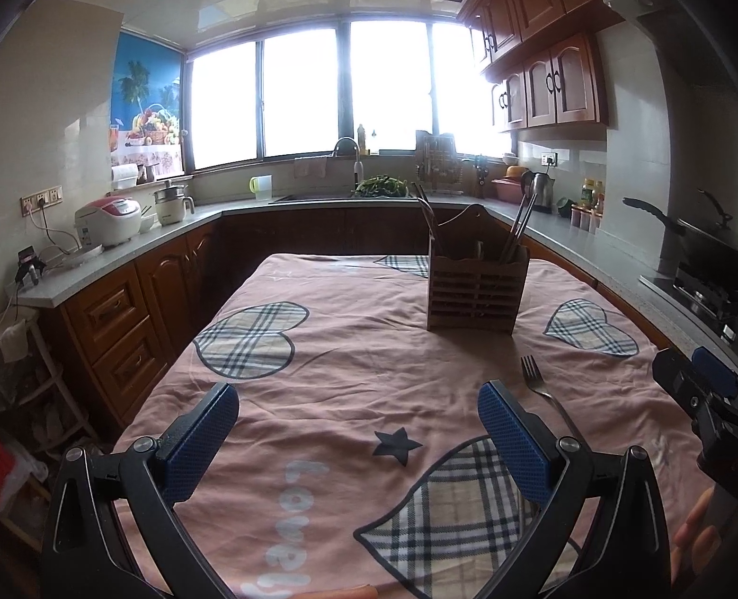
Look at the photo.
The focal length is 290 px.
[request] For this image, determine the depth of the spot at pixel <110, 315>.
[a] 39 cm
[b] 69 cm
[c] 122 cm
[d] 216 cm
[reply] b
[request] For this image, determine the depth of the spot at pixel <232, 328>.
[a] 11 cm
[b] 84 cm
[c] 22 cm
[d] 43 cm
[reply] d
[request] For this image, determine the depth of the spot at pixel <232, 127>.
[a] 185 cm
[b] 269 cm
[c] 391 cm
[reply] a
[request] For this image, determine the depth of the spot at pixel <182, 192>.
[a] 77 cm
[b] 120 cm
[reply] b
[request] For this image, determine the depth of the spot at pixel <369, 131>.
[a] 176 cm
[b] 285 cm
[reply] a
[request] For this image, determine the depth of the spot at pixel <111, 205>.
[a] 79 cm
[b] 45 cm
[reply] a
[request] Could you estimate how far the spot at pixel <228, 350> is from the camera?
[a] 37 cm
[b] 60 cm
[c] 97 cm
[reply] a
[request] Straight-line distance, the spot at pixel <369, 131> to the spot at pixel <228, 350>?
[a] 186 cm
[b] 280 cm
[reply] a
